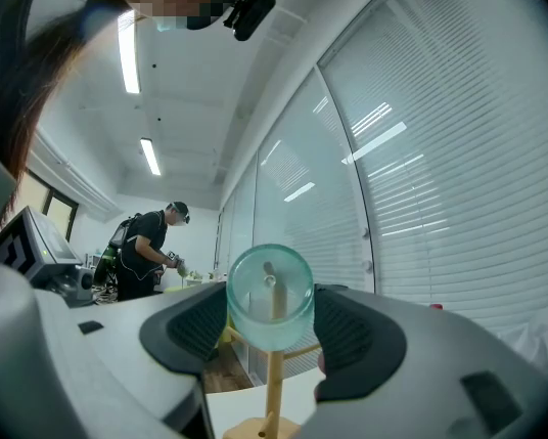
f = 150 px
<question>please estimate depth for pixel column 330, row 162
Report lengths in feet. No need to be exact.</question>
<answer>2 ft</answer>
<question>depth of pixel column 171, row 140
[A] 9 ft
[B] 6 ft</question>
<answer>[A]</answer>
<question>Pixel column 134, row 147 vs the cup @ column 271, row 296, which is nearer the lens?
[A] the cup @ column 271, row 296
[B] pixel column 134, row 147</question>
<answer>[A]</answer>
